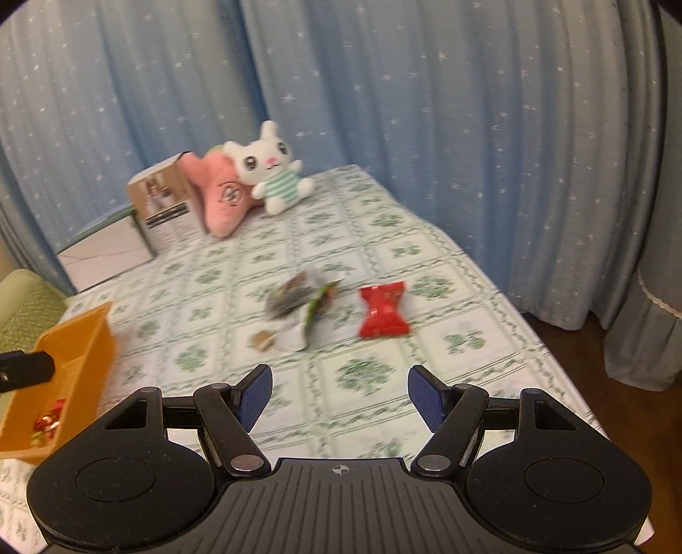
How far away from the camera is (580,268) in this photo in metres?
0.900

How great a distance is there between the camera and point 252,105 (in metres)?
0.679

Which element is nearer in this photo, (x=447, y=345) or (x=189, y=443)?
(x=189, y=443)

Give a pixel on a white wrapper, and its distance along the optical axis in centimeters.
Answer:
(298, 333), 34.7 centimeters

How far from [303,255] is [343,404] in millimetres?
266

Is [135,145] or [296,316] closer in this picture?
[296,316]

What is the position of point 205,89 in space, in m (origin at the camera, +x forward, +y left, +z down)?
(0.666, 0.355, -0.546)

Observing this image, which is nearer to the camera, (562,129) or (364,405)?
(364,405)

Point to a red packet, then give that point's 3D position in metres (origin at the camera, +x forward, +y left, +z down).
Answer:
(383,308), at (0.318, -0.044, 0.013)

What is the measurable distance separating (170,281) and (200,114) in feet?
1.749

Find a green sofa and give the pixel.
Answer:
[25,307]

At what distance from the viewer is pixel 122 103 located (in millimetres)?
704

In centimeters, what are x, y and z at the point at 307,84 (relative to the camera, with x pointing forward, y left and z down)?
(64.9, 7.8, -50.9)

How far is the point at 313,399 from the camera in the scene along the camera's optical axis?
0.938 ft

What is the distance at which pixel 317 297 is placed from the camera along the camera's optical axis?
355 millimetres

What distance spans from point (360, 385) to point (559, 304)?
1.136 meters

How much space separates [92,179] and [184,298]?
2.738 feet

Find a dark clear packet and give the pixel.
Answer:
(294, 293)

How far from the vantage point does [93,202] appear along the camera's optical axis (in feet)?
2.934

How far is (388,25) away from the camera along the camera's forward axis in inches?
22.81

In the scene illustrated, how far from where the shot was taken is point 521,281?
1097mm
